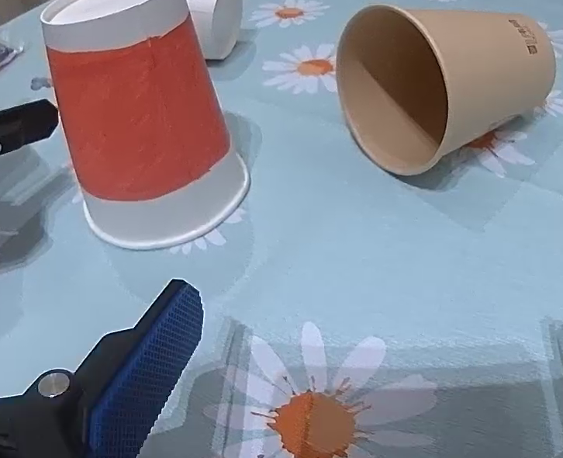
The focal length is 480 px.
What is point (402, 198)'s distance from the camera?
19.1cm

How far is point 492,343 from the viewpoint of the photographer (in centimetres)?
13.9

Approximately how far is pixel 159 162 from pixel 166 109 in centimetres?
2.0

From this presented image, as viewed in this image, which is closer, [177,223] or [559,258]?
[559,258]

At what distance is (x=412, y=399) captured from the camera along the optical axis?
132 mm

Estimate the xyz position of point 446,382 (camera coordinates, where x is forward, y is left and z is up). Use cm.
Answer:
(13.3, -4.7, -4.8)

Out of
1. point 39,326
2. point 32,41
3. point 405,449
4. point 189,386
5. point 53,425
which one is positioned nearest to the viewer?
point 53,425

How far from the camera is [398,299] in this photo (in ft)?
0.518

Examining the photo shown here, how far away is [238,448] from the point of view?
130mm

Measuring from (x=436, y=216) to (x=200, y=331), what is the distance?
0.105 metres

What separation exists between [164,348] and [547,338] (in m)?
0.116

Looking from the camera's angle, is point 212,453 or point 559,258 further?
point 559,258

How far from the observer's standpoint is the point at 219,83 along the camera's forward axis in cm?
27.7

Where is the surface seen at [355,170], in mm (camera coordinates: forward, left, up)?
(206, -32, 26)

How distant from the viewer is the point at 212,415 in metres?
0.138

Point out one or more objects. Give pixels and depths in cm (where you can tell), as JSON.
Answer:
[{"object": "brown cup", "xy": [441, 93]}, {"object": "red-banded paper cup", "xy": [146, 116], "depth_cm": 15.6}]

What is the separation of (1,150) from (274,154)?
0.128 meters

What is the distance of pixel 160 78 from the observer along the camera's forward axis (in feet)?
0.495
